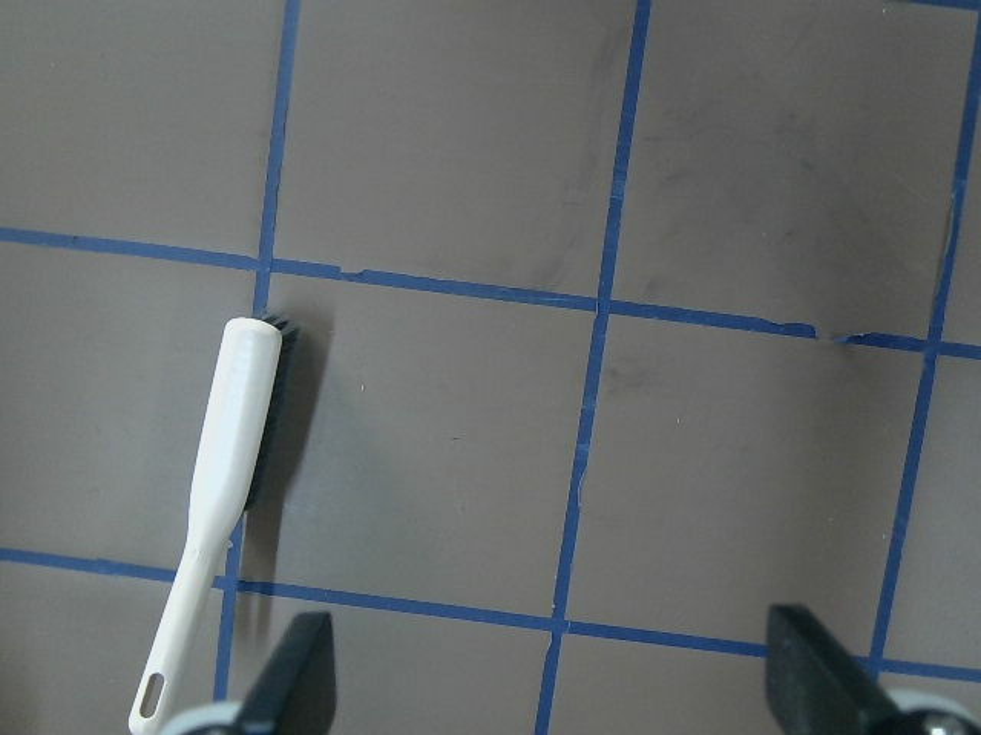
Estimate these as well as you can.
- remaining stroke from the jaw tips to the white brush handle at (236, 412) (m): 0.302
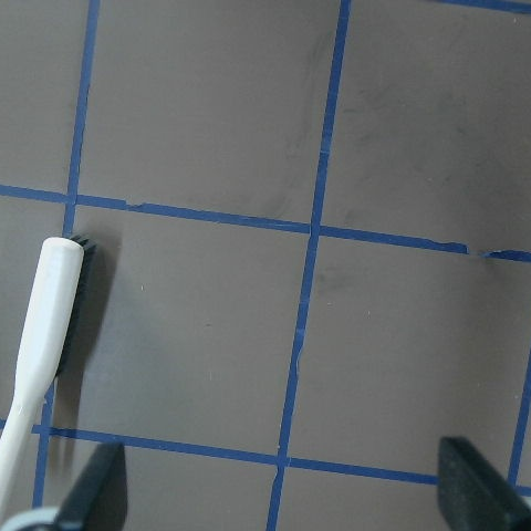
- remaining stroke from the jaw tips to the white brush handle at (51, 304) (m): 0.301
